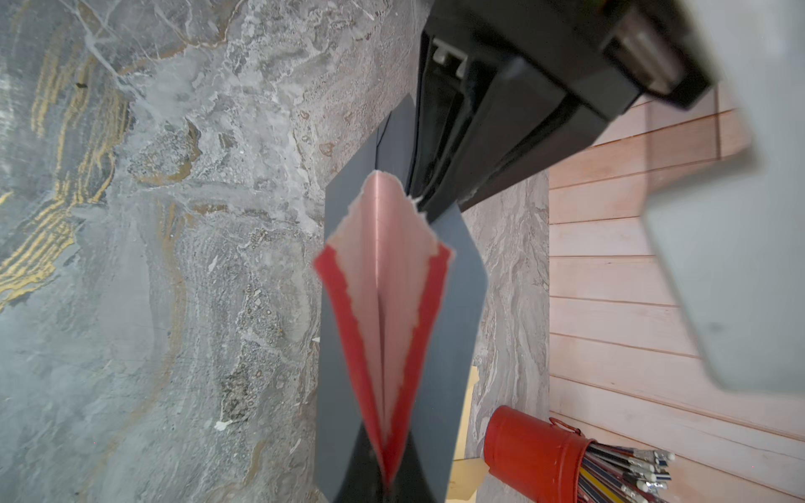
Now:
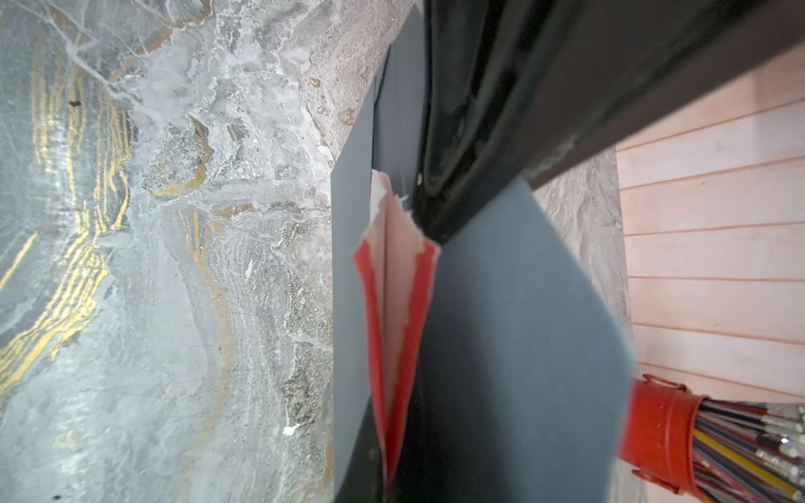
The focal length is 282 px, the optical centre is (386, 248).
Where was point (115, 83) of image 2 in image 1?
[123, 76]
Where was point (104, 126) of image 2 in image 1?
[104, 110]
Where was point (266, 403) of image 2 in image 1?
[204, 394]
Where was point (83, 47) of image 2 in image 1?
[101, 40]
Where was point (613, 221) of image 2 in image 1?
[541, 282]
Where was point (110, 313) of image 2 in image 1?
[66, 280]
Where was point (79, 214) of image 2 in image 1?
[60, 182]
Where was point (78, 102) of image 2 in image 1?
[85, 85]
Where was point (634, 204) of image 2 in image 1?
[559, 271]
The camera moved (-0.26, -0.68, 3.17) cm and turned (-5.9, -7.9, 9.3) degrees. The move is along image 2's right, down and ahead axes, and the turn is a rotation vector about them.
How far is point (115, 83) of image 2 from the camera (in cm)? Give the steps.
In image 1: (123, 76)
Lens distortion: small, but non-square pixels can throw off triangulation
Estimated depth ~ 16.5 cm
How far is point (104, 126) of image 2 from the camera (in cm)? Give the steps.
In image 1: (104, 110)
Lens distortion: small, but non-square pixels can throw off triangulation
Estimated depth ~ 16.2 cm
